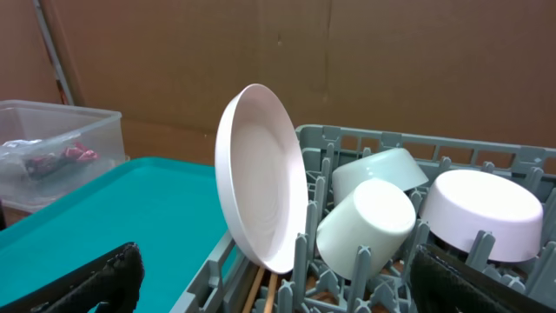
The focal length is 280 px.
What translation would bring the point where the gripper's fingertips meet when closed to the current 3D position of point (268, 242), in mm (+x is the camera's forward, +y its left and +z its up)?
(180, 6, -50)

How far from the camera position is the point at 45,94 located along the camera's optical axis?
925 millimetres

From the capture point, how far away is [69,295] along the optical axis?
6.3 cm

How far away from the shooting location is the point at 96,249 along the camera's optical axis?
35.0cm

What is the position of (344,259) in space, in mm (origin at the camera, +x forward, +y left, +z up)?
(260, -64, -96)

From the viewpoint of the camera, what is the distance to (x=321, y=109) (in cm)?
60.5

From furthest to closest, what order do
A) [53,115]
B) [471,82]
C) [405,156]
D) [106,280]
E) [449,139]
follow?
[53,115] → [471,82] → [449,139] → [405,156] → [106,280]

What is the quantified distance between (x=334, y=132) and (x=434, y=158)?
6.31 inches

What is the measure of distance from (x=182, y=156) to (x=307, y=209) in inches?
15.62

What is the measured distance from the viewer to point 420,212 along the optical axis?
1.061 feet

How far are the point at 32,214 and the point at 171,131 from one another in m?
0.39

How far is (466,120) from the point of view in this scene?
1.678 ft

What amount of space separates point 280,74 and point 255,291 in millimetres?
455

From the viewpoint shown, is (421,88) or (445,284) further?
(421,88)

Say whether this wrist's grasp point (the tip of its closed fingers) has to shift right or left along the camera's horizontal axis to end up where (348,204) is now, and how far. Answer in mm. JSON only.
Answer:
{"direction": "right", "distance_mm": 65}

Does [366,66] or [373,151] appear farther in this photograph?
[366,66]

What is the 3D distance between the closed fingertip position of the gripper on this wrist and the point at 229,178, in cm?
10.4

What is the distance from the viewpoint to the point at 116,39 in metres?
0.76

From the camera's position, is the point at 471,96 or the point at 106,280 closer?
the point at 106,280

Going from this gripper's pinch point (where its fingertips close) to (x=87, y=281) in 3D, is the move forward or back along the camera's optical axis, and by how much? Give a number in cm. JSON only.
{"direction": "back", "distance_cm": 2.6}

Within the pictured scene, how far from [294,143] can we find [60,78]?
981 mm

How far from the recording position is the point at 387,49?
512mm

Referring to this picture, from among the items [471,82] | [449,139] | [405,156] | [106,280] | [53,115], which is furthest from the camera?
[53,115]

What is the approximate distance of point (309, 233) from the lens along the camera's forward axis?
0.963 feet

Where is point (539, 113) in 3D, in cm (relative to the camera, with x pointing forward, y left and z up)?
(46.7, -44.2, 7.0)

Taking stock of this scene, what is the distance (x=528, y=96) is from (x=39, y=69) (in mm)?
1270

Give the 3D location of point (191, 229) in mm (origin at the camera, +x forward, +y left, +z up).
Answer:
(383, 114, -102)
